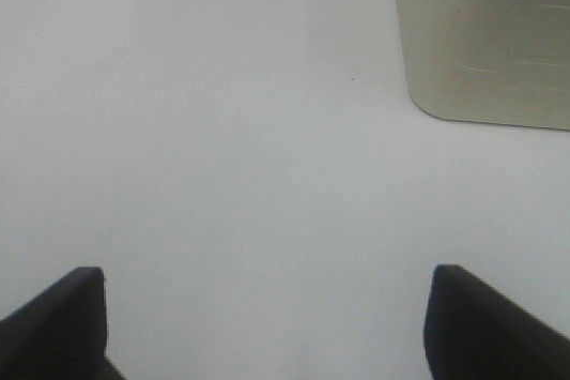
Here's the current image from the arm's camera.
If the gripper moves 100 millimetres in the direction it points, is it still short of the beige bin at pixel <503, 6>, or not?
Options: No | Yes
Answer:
Yes
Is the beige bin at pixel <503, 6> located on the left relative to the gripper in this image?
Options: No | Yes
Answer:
No
